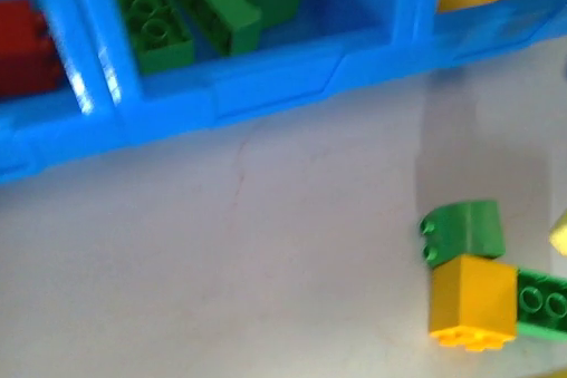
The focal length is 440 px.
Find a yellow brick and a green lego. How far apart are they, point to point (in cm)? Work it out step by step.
Yellow brick: pixel (473, 290), depth ≈ 21.9 cm
Green lego: pixel (459, 229), depth ≈ 23.6 cm
Difference in the image plane ≈ 3.1 cm
Depth difference = 23.6 - 21.9 = 1.7 cm
Straight-line distance = sqrt(difference in the image plane^2 + depth difference^2) = sqrt(3.1^2 + 1.7^2) = 3.5 cm
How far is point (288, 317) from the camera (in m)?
0.230
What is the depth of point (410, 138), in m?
0.280
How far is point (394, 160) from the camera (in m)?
0.273
